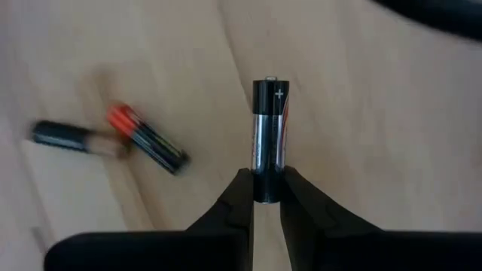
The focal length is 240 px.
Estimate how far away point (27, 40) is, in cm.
13.8
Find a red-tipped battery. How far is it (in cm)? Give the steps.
Location: (124, 120)
Opposite edges: (111, 107), (181, 166)
Apparent size = sqrt((181 - 111)**2 + (166 - 107)**2) = 92 px
True size ~ 4.9 cm
Depth = focal length * true size / apparent size = 240 * 4.9 / 92 = 12.8 cm
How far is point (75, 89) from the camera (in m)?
0.139
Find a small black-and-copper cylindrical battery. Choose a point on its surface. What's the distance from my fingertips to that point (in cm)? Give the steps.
Where the fingertips would meet: at (265, 180), depth ~ 11.0 cm
Small black-and-copper cylindrical battery: at (269, 89), depth ~ 9.2 cm
Ahead = object depth - fingertip depth = 9.2 - 11.0 = -1.8 cm
Right of the fingertips ~ 0.0 cm
Down from the fingertips ~ -3.7 cm
Distance = sqrt(ahead**2 + right**2 + down**2) = sqrt((-1.8)**2 + 0.0**2 + (-3.7)**2) = 4.1 cm
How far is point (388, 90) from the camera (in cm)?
14.4
